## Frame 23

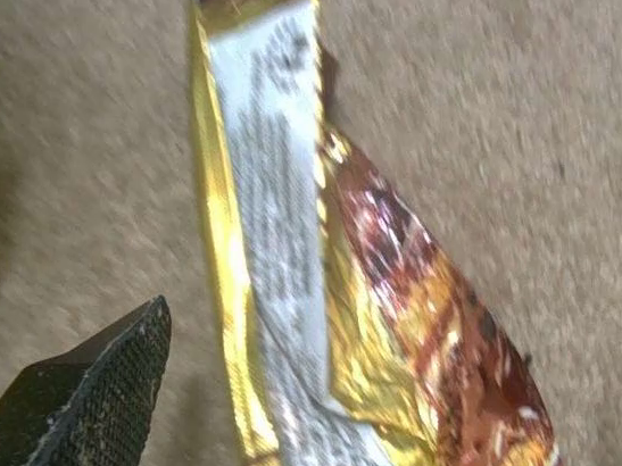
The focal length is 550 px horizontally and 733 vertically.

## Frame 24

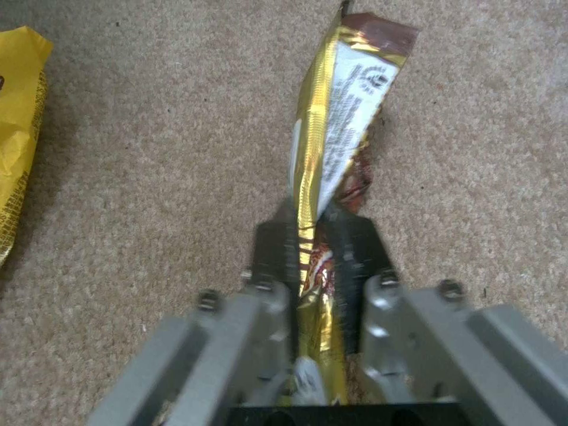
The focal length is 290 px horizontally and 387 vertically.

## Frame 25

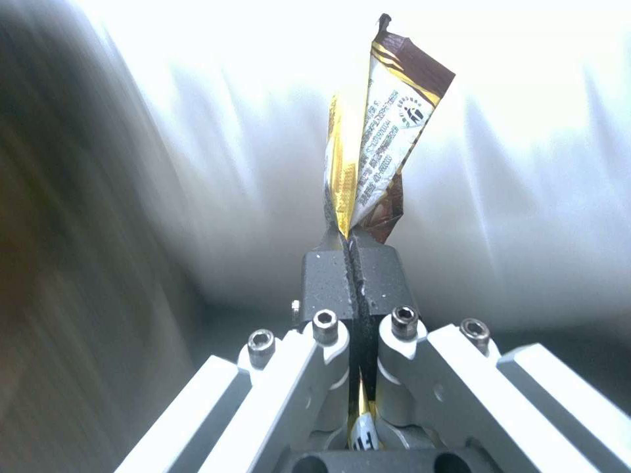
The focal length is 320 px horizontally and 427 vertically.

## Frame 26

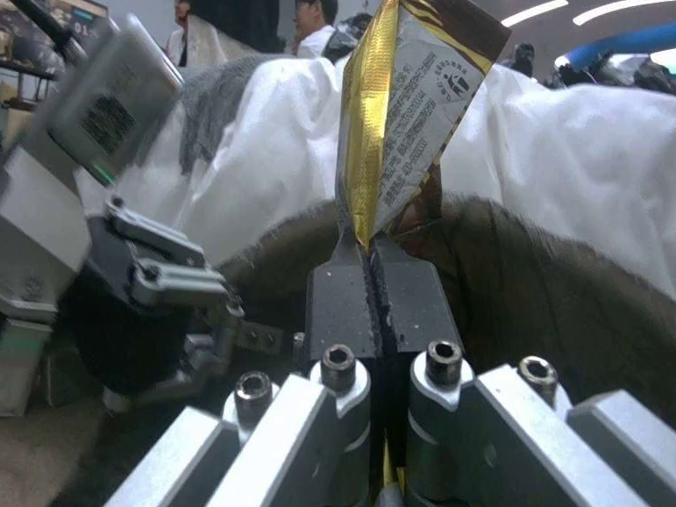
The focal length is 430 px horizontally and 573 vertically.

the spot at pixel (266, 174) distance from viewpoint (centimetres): 40.3
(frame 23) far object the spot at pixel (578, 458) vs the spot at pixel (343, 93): spot at pixel (343, 93)
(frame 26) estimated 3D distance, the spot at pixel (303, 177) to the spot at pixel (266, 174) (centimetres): 3.9
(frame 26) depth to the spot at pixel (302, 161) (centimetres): 39.8
